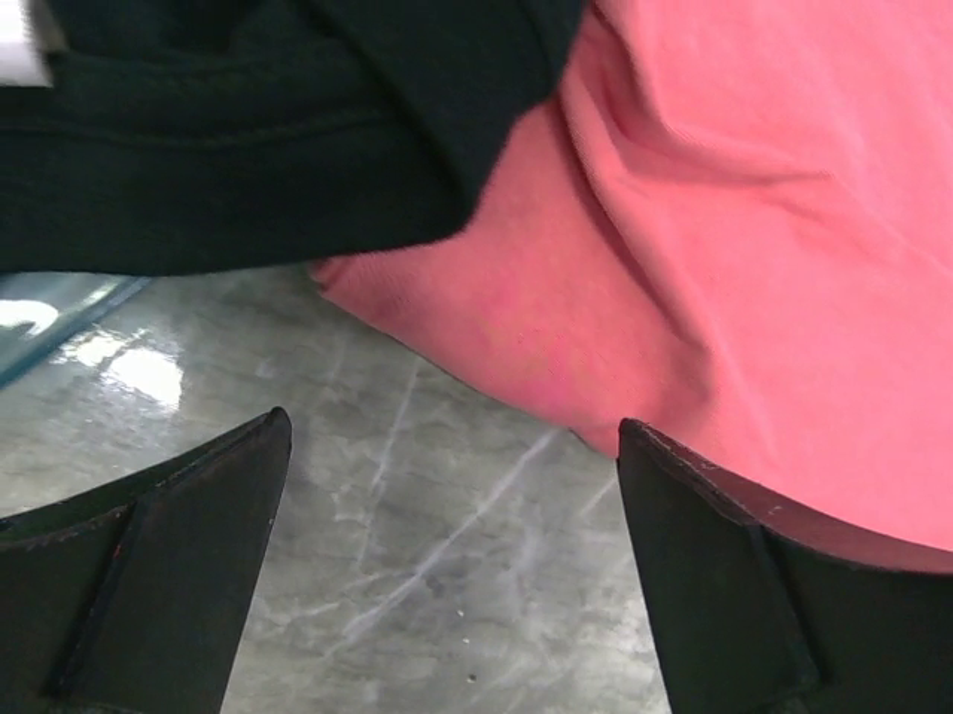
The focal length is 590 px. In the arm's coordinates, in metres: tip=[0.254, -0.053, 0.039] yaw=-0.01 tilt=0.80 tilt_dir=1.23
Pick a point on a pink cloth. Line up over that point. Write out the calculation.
Pink cloth: at (706, 249)
Going straight down, the gripper lands at: (424, 405)
Gap right in the picture ≈ 0.096 m
Gap up in the picture ≈ 0.049 m
Picture right, in the arm's axes = (cos(yaw), sin(yaw)) = (cos(-0.01), sin(-0.01)) = (1.000, -0.010)
Picture up, in the arm's axes = (-sin(yaw), cos(yaw)) = (0.010, 1.000)
Move = gap right × picture right + gap up × picture up = 0.096 × (1.000, -0.010) + 0.049 × (0.010, 1.000) = (0.096, 0.048) m
Goal = tip + move = (0.254, -0.053) + (0.096, 0.048) = (0.350, -0.005) m
Length of the move = √(0.096² + 0.048²) = 0.107 m
Lined up before moving (within 0.02 m)? 0.107 ≥ 0.02, so no
